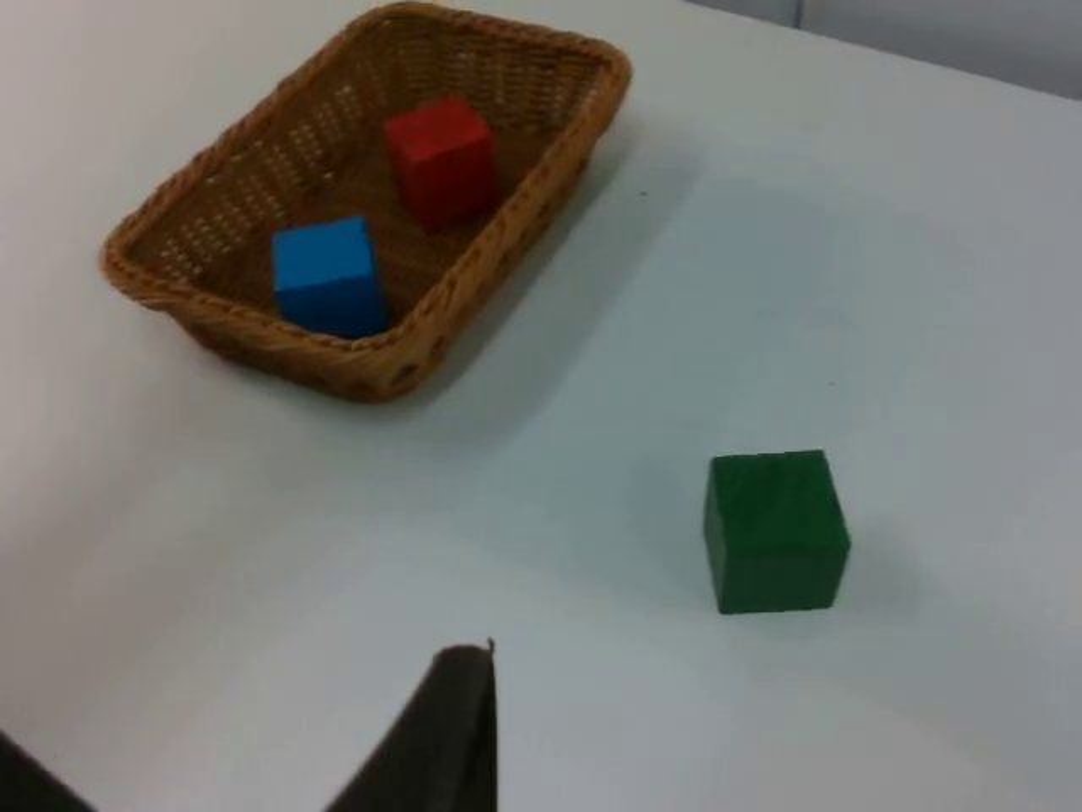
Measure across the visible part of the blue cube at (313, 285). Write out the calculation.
Real size: about 5.0 cm
Opposite edges: (275, 292), (377, 274)
Size in the image = sqrt((377 - 275)^2 + (292 - 274)^2) = 104 px
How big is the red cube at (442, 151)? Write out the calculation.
Real size: about 6.6 cm
Opposite edges: (427, 107), (465, 219)
Size in the image = sqrt((465 - 427)^2 + (219 - 107)^2) = 118 px
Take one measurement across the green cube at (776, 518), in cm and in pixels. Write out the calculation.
Real size: about 6.6 cm
Opposite edges: (772, 453), (782, 610)
Size in the image = sqrt((782 - 772)^2 + (610 - 453)^2) = 157 px
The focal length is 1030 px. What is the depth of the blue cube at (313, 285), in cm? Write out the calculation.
Distance = focal length * real size / size in the image = 1030 * 5.0 / 104 = 49.5 cm
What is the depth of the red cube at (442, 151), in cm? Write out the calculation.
Distance = focal length * real size / size in the image = 1030 * 6.6 / 118 = 57.6 cm
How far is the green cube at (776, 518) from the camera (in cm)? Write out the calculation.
Distance = focal length * real size / size in the image = 1030 * 6.6 / 157 = 43.3 cm
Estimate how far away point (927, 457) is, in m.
0.49
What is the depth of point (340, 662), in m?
0.44
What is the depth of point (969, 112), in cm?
66.6
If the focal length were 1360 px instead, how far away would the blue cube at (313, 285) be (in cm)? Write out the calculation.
Distance = focal length * real size / size in the image = 1360 * 5.0 / 104 = 65.4 cm
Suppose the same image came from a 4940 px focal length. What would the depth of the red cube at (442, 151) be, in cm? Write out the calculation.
Distance = focal length * real size / size in the image = 4940 * 6.6 / 118 = 276.3 cm
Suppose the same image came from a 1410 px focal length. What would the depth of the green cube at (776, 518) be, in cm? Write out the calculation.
Distance = focal length * real size / size in the image = 1410 * 6.6 / 157 = 59.3 cm
